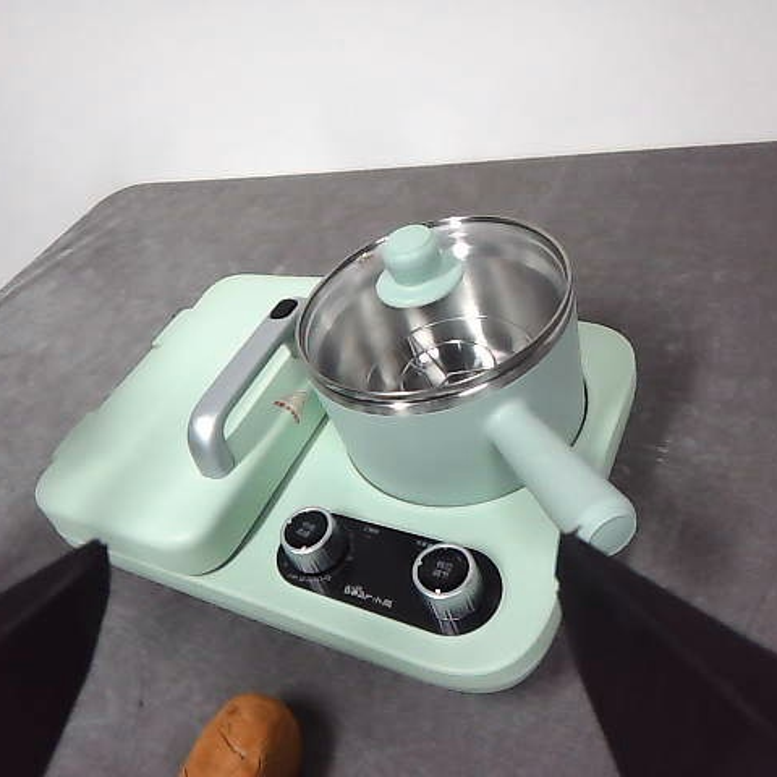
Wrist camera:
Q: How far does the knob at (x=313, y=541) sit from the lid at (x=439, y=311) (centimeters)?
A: 14.8 cm
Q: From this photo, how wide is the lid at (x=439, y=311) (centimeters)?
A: 9.5 cm
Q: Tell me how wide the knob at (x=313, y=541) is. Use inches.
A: 1.3 in
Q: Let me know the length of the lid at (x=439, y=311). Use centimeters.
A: 14.9 cm
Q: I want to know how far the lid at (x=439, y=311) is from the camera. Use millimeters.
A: 411 mm
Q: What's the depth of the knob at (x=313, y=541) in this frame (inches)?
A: 16.1 in
